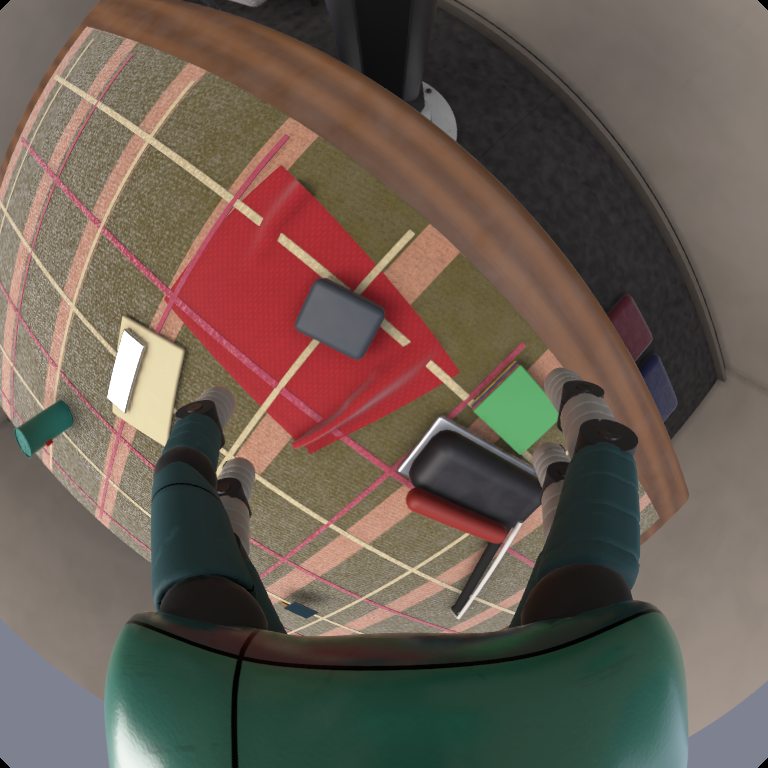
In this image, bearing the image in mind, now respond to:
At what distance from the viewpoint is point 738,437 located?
3.010 ft

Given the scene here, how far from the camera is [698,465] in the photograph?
3.544 feet

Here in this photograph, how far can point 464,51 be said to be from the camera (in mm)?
723

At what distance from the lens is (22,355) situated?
35.7 cm

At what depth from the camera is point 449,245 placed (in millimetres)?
316

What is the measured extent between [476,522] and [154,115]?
68.0 cm

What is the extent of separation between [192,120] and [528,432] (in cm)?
57.8

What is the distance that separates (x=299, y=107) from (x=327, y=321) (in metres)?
0.254

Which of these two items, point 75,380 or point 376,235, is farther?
point 75,380

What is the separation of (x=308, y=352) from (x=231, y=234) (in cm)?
16.6

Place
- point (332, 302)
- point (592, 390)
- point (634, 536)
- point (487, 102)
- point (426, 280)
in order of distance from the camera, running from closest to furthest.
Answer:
point (634, 536) → point (592, 390) → point (332, 302) → point (426, 280) → point (487, 102)

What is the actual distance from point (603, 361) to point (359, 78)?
0.461m

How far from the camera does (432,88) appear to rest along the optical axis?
0.768 meters

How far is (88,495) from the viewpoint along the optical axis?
47.7cm

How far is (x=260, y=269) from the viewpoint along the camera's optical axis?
32.5cm

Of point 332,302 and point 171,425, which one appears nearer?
point 332,302

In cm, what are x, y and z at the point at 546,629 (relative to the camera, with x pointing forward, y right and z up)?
(2.8, 2.0, -3.1)

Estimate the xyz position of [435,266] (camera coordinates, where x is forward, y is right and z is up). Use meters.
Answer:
(0.325, 0.055, 0.125)

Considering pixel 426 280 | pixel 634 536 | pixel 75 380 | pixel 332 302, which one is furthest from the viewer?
pixel 75 380

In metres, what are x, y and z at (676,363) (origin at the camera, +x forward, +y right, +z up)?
(1.162, 1.483, 0.104)

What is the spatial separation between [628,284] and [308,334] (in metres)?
1.372

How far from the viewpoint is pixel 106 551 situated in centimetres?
149.4

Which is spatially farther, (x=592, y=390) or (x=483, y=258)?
(x=483, y=258)
